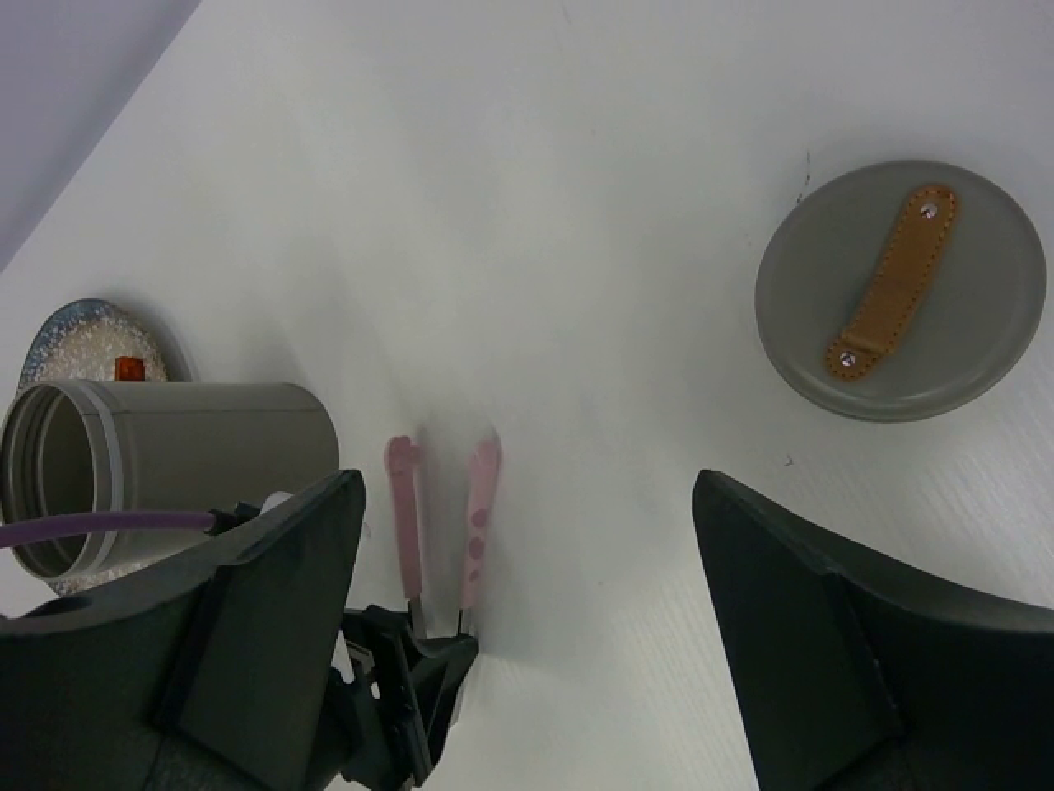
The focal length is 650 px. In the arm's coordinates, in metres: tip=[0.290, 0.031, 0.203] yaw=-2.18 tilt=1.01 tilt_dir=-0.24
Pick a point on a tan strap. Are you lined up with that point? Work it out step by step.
Tan strap: at (906, 272)
Where the gripper would land, going straight down: (728, 453)
Offset right in the image ≈ 0.078 m
Offset up in the image ≈ 0.073 m
Image right, in the arm's axes = (cos(yaw), sin(yaw)) = (cos(-2.18), sin(-2.18)) = (-0.572, -0.820)
Image up, in the arm's axes = (-sin(yaw), cos(yaw)) = (0.820, -0.572)
Move = offset right × image right + offset up × image up = 0.078 × (-0.572, -0.820) + 0.073 × (0.820, -0.572) = (0.015, -0.106) m
Target = tip + move = (0.290, 0.031) + (0.015, -0.106) = (0.305, -0.075) m
Distance to move = √(0.015² + (-0.106)²) = 0.107 m
Lined up (within 0.02 m)? 0.107 ≥ 0.02, so no
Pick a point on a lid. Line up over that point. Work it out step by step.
Lid: at (975, 322)
Where the gripper would land, going straight down: (728, 453)
Offset right in the image ≈ 0.101 m
Offset up in the image ≈ 0.052 m
Image right, in the arm's axes = (cos(yaw), sin(yaw)) = (cos(-2.18), sin(-2.18)) = (-0.572, -0.820)
Image up, in the arm's axes = (-sin(yaw), cos(yaw)) = (0.820, -0.572)
Move = offset right × image right + offset up × image up = 0.101 × (-0.572, -0.820) + 0.052 × (0.820, -0.572) = (-0.015, -0.113) m
Target = tip + move = (0.290, 0.031) + (-0.015, -0.113) = (0.275, -0.082) m
Distance to move = √((-0.015)² + (-0.113)²) = 0.114 m
Lined up already (within 0.02 m)? 0.114 ≥ 0.02, so no
